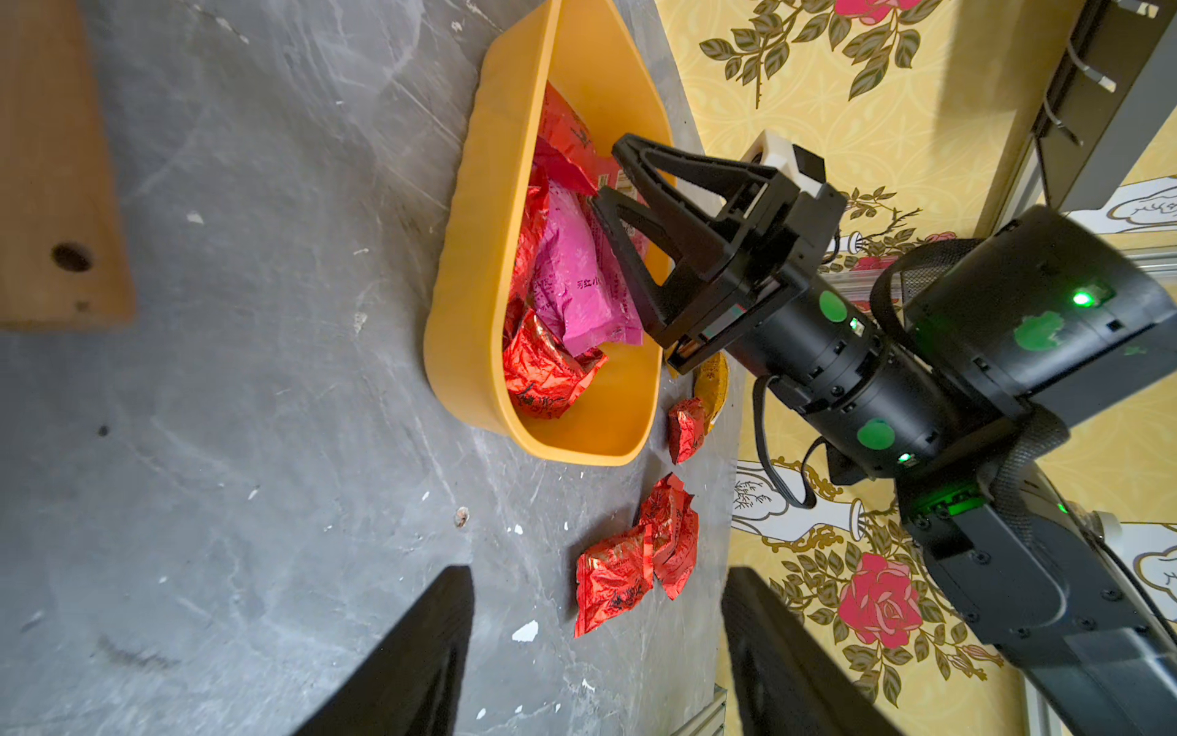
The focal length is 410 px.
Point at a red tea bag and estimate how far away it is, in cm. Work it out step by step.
Location: (615, 568)
Opposite edges: (592, 545), (627, 610)
Apparent size = sqrt((627 - 592)^2 + (610 - 545)^2) = 74 px
Actual size: about 5.9 cm
Depth = focal length * actual size / apparent size = 410 * 5.9 / 74 = 32.7 cm
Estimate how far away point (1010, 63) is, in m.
0.466
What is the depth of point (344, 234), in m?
0.176
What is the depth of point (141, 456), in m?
0.126
